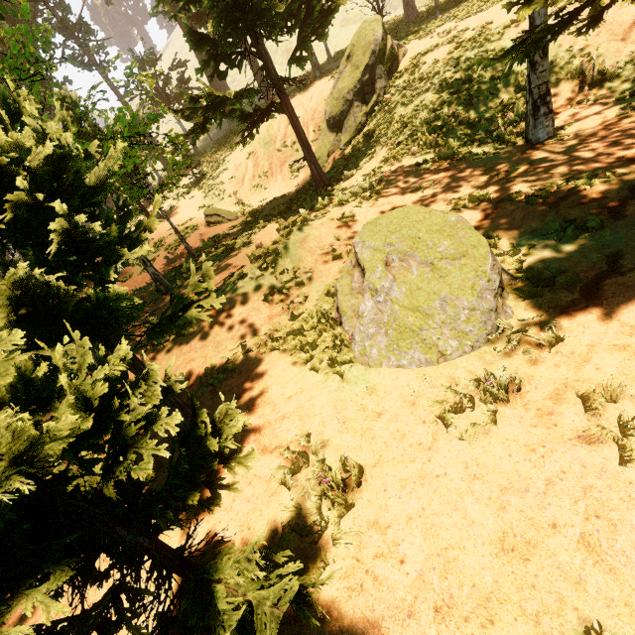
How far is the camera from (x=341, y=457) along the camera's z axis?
3562 mm

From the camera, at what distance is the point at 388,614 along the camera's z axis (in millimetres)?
2477

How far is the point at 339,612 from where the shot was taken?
260 centimetres

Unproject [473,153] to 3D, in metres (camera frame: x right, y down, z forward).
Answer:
(4.78, -5.02, 9.71)

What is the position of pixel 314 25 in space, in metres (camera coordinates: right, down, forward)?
(-0.13, -11.32, 12.30)

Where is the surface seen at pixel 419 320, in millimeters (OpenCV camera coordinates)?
(1458, 50, 4551)

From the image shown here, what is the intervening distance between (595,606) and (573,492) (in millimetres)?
753

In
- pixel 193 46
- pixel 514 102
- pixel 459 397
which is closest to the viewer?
pixel 459 397

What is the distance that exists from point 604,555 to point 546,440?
36.5 inches

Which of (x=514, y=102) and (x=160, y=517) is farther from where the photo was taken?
(x=514, y=102)

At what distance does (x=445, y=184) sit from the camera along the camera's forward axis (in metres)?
8.81

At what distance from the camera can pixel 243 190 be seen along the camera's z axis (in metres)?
21.3

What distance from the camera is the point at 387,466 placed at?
3.43 metres

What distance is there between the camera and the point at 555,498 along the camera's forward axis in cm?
264

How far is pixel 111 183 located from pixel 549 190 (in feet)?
25.1

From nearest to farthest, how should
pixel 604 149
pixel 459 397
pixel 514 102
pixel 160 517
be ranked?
1. pixel 160 517
2. pixel 459 397
3. pixel 604 149
4. pixel 514 102

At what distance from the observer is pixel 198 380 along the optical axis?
6.39 m

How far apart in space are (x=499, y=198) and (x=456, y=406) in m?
5.67

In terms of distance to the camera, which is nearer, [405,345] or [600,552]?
[600,552]

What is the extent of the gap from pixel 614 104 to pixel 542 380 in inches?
396

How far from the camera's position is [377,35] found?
14.3 metres

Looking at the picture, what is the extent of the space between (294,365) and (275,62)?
5231 cm

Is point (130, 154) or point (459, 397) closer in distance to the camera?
point (459, 397)
